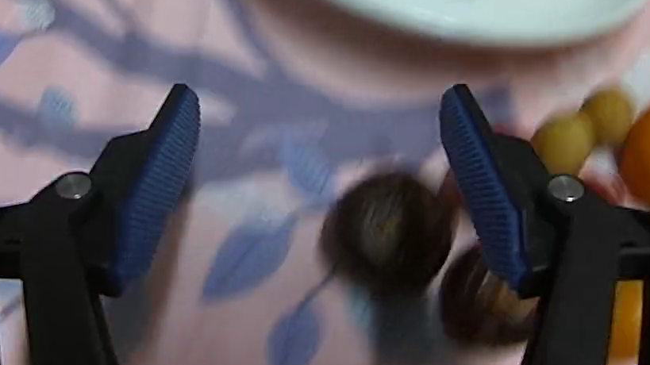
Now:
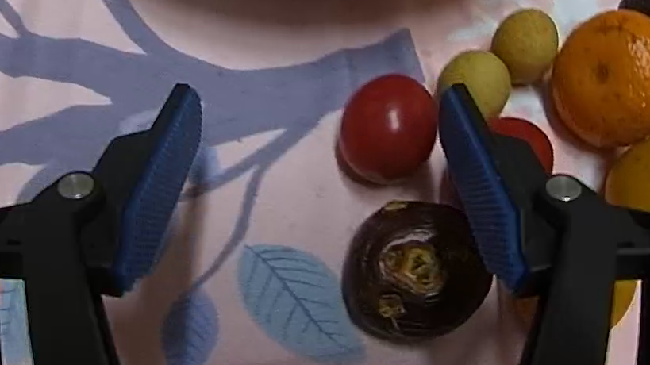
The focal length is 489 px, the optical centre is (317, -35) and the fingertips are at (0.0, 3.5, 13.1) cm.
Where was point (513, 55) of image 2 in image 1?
[598, 120]
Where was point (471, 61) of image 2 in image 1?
[561, 121]
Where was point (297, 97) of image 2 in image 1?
[408, 140]
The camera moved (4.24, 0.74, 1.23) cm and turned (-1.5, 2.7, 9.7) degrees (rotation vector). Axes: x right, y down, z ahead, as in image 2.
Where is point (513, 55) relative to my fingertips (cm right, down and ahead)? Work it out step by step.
Match in image 1: (598, 120)
Lens distortion: too large to triangulate
Estimated depth ≈ 15.1 cm
Right of the camera ≈ 6.5 cm
Down from the camera ≈ 3.0 cm
Offset = (right, down, depth) - fingertips = (6.5, 3.0, 15.1) - (0.0, 3.5, 13.1) = (6.5, -0.5, 2.0) cm
Between the fingers? no
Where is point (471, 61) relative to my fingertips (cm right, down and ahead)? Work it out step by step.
Match in image 1: (561, 121)
Lens distortion: too large to triangulate
Estimated depth ≈ 14.3 cm
Right of the camera ≈ 4.7 cm
Down from the camera ≈ 2.9 cm
Offset = (right, down, depth) - fingertips = (4.7, 2.9, 14.3) - (0.0, 3.5, 13.1) = (4.7, -0.6, 1.2) cm
Between the fingers? maybe
